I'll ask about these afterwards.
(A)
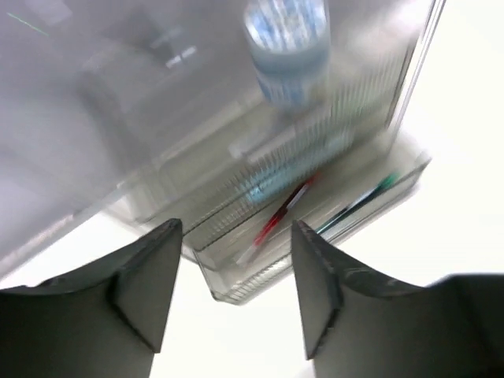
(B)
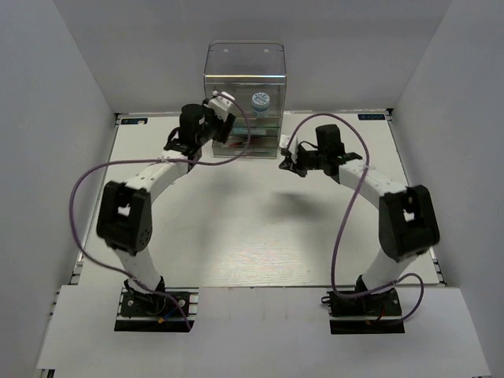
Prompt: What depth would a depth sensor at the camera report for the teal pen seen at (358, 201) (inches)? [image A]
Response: 14.0 inches

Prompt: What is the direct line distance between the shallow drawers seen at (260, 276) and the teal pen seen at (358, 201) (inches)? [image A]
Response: 5.6 inches

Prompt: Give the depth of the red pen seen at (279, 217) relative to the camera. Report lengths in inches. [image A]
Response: 14.2 inches

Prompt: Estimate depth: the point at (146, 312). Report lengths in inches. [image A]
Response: 4.0 inches

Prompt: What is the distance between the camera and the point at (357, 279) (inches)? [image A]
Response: 3.0 inches

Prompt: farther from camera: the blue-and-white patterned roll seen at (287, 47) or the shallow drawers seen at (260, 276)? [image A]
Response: the shallow drawers

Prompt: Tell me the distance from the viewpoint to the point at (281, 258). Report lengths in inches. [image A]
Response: 13.7 inches

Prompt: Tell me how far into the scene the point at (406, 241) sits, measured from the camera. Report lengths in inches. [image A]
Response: 12.9 inches

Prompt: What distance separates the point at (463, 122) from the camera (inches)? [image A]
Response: 14.5 inches

